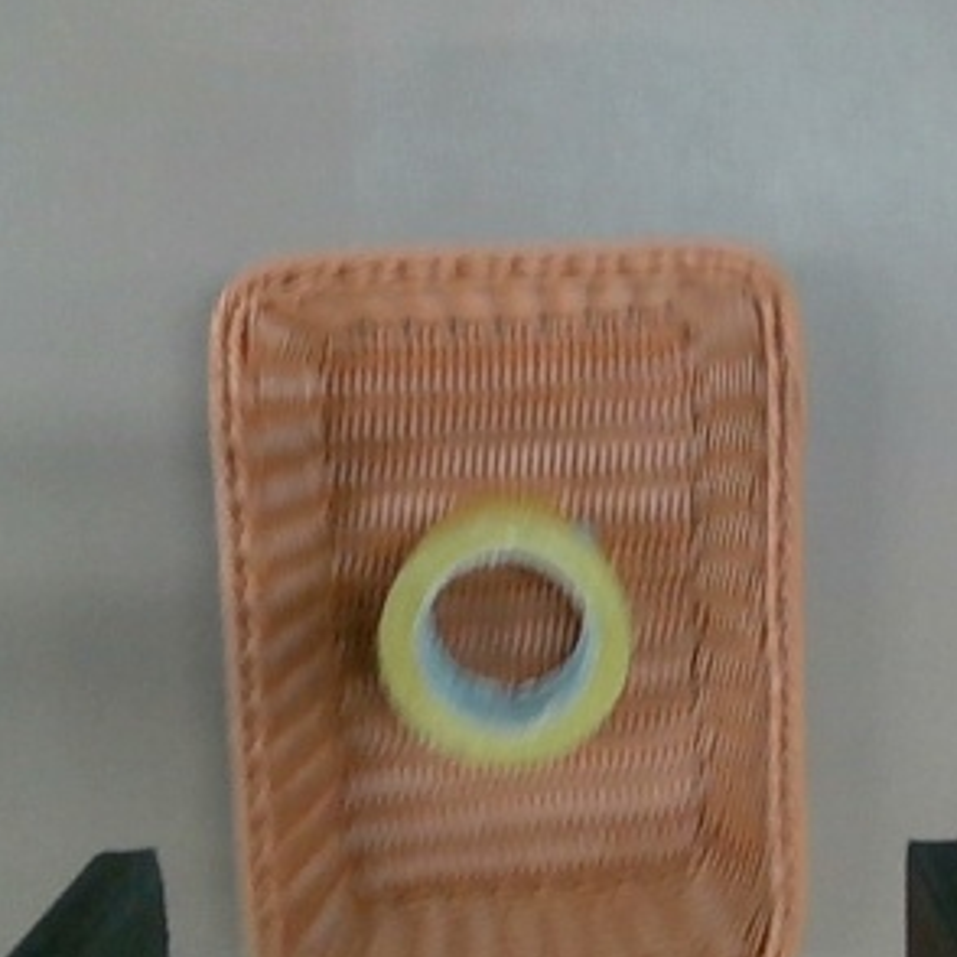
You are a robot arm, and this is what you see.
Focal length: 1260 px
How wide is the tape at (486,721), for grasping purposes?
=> Roughly 10.9 cm
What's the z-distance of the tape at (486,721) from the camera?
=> Roughly 56.2 cm
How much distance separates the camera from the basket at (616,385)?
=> Roughly 57.1 cm
